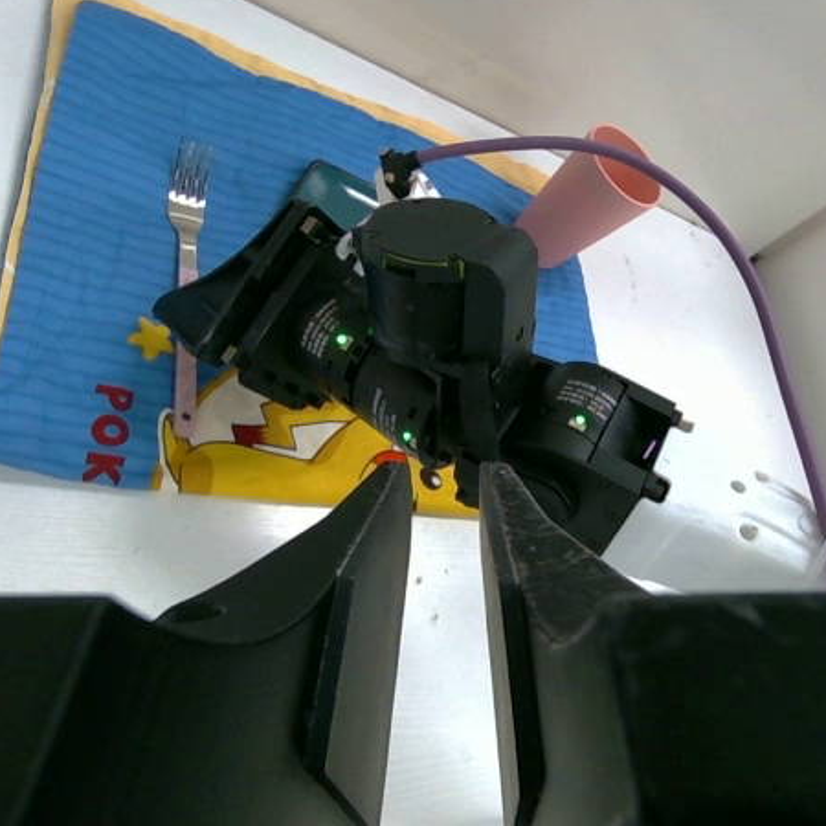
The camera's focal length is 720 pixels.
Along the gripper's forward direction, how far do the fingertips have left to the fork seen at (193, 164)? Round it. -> 0.36 m.
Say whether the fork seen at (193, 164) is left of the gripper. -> Yes.
